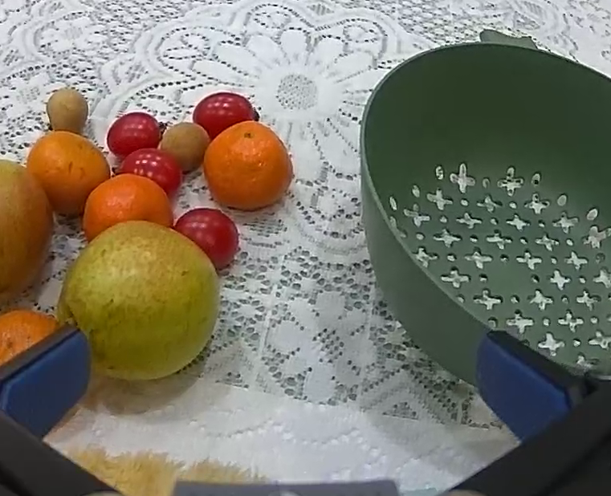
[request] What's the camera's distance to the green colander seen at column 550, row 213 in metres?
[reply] 0.341 meters
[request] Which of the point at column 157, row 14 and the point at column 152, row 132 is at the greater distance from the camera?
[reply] The point at column 157, row 14
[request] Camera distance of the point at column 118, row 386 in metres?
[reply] 0.252 meters
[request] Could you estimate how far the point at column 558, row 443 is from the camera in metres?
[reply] 0.072 meters
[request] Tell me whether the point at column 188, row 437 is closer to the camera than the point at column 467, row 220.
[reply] Yes
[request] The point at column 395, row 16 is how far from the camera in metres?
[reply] 0.459 meters
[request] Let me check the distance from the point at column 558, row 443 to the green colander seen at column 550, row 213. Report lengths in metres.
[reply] 0.296 meters
